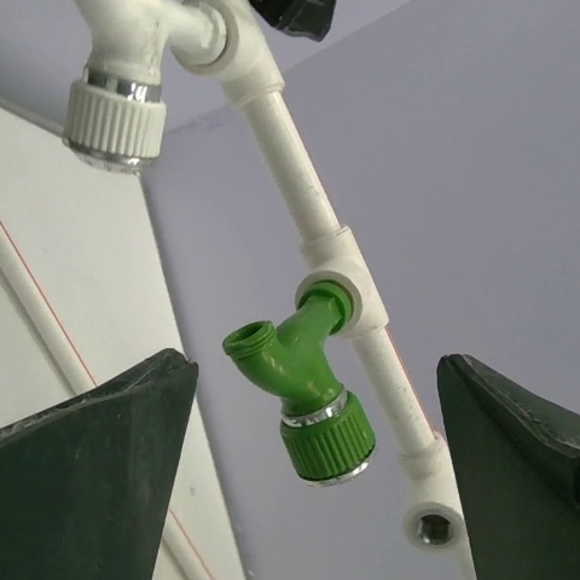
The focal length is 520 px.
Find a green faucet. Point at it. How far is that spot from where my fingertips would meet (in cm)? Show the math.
Where the fingertips would meet: pixel (314, 351), depth ≈ 14.9 cm
Green faucet: pixel (279, 357), depth ≈ 19.7 cm
Ahead = object depth - fingertip depth = 19.7 - 14.9 = 4.8 cm
Right of the fingertips ≈ -1.4 cm
Down from the fingertips ≈ 0.8 cm
Straight-line distance = sqrt(ahead^2 + right^2 + down^2) = sqrt(4.8^2 + (-1.4)^2 + 0.8^2) = 5.1 cm
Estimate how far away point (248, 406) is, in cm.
79.6
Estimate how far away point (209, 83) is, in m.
0.830
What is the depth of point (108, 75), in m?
0.194
